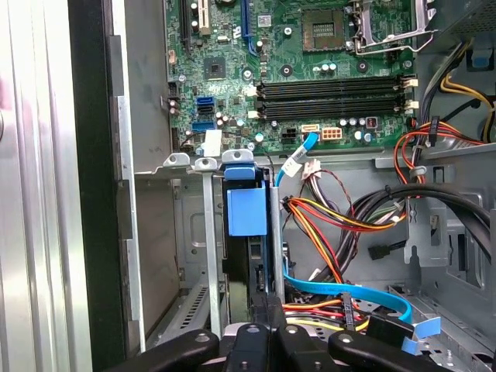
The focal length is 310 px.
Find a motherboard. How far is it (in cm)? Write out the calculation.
Location: (271, 73)
Opposite edges: (168, 77), (413, 77)
Apparent size = 413 - 168 = 245 px
Actual size ≈ 23.9 cm
Depth = focal length · actual size / apparent size = 310 · 23.9 / 245 = 30.2 cm
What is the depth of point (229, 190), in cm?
17.1
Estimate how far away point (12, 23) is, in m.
0.333
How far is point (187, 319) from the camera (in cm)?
23.5
